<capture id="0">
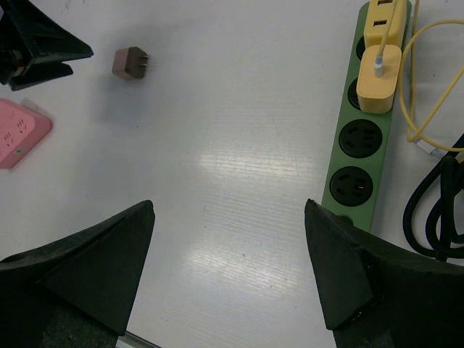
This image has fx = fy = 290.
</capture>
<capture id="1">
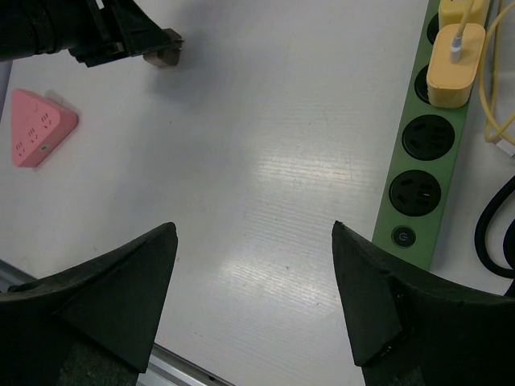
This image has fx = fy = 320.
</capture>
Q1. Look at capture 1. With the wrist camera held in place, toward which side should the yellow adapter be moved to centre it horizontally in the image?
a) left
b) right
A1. a

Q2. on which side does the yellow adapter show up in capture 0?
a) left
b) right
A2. b

